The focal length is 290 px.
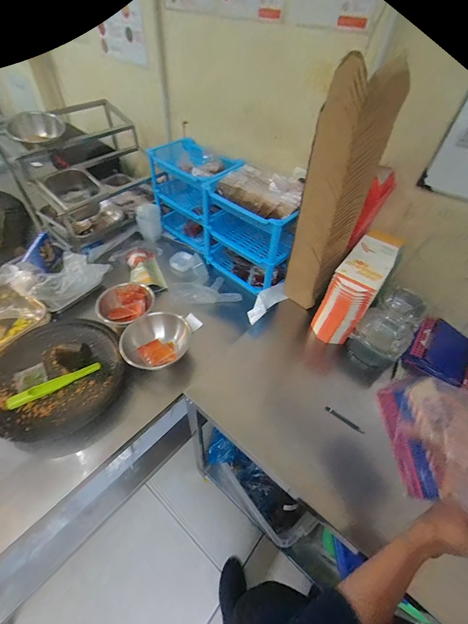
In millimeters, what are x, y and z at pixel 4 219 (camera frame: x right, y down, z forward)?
(-966, -388, 1209)

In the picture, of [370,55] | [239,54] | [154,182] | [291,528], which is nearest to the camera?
[370,55]

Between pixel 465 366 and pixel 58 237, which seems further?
pixel 58 237

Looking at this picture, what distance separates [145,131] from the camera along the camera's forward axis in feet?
4.218

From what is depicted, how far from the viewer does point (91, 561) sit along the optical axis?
112.4 centimetres

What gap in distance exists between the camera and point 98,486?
1135 mm

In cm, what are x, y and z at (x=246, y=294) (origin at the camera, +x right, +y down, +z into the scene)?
(4.7, -6.5, 105.6)

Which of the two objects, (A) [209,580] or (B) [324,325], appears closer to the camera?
(B) [324,325]

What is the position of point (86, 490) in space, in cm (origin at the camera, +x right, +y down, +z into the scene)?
(-57.1, 69.4, 111.4)

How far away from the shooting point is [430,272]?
880 millimetres

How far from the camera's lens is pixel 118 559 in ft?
3.789

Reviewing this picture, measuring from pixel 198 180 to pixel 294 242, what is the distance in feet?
1.232

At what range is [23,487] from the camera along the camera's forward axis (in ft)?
2.190

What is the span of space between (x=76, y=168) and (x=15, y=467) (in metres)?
0.932

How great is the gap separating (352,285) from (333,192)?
213 millimetres

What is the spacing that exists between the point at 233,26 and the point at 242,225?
553mm

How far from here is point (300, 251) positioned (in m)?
0.804

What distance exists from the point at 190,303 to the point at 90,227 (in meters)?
0.509

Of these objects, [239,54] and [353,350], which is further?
[239,54]

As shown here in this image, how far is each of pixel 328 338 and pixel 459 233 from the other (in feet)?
1.279

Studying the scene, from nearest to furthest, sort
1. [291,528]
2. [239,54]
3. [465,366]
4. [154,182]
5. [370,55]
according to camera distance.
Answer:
[370,55], [465,366], [239,54], [291,528], [154,182]

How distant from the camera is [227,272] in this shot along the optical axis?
1.051m

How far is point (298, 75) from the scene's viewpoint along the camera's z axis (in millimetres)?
745
